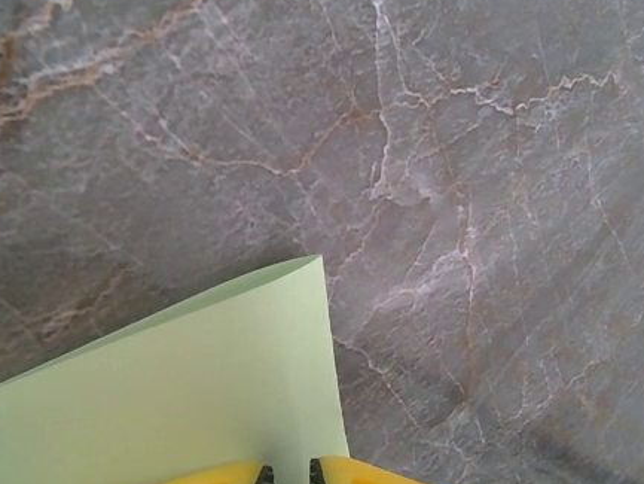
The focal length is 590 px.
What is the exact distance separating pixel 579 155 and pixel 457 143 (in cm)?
3.7

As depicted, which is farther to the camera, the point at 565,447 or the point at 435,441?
the point at 565,447

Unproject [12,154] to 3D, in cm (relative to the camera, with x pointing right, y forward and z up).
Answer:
(-3.2, 5.9, 0.9)

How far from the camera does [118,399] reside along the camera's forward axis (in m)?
0.071

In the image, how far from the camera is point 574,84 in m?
0.116

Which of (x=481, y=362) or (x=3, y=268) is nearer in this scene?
(x=3, y=268)

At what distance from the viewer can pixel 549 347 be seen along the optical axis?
0.133 meters

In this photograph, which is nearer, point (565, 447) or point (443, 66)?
point (443, 66)

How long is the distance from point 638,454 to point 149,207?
172 mm

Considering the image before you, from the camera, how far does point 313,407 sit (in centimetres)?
9.3

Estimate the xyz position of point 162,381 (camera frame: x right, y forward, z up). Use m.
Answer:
(-0.021, 0.075, -0.018)

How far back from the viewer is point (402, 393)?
106mm

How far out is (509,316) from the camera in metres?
0.121

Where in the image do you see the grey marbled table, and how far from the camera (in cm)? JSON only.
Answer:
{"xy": [509, 115], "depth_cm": 10.6}

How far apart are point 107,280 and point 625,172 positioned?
11.5cm

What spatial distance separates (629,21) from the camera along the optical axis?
0.122 metres

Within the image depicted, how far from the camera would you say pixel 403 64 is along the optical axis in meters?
0.089
